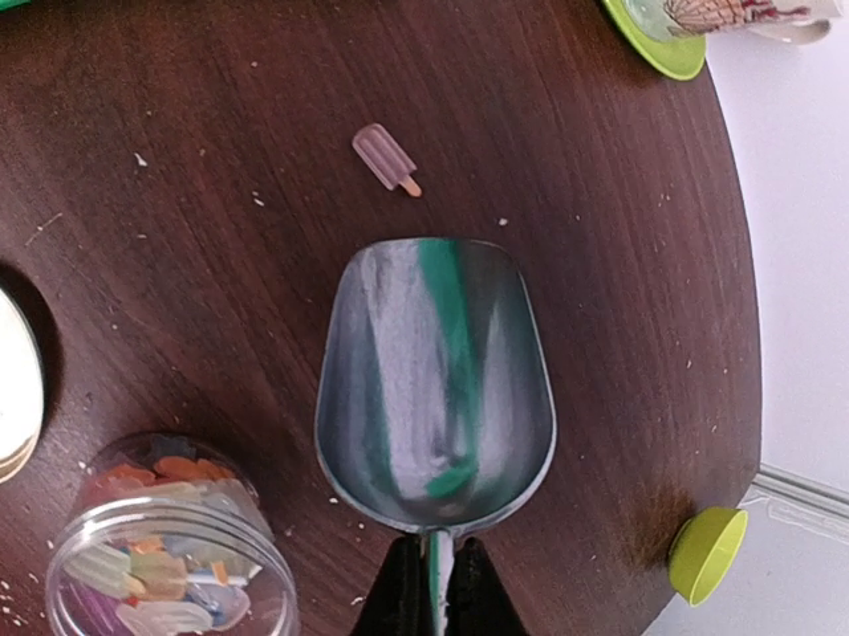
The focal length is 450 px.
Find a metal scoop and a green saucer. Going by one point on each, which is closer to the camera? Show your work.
Metal scoop: pixel (438, 431), depth ~ 10.4 cm
Green saucer: pixel (679, 58), depth ~ 25.5 cm
Comparison: 10.4 < 25.5
Closer to the camera: metal scoop
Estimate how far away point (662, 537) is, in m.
0.361
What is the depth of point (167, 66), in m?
0.128
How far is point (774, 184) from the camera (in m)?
0.330
